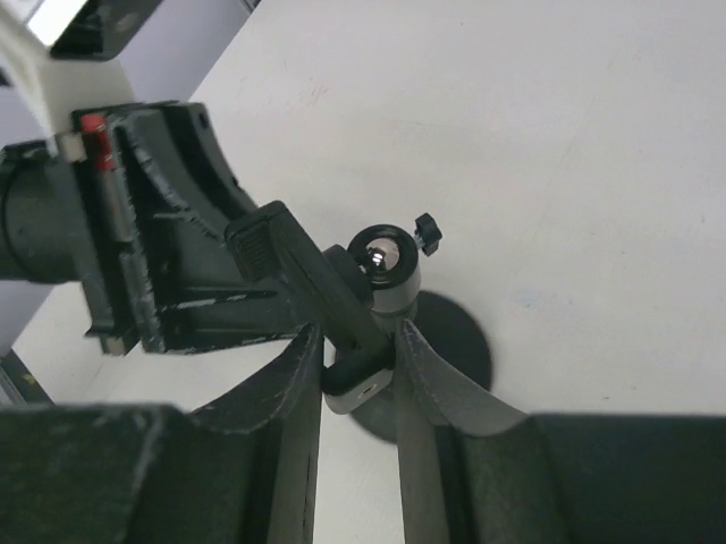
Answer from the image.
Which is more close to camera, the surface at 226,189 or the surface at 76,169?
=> the surface at 76,169
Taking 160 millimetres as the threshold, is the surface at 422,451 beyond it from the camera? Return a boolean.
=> false
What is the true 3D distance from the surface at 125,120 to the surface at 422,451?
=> 145 millimetres
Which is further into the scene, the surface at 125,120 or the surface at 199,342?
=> the surface at 199,342
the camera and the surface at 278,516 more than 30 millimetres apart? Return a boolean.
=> true
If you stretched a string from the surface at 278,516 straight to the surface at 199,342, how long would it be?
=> 140 millimetres
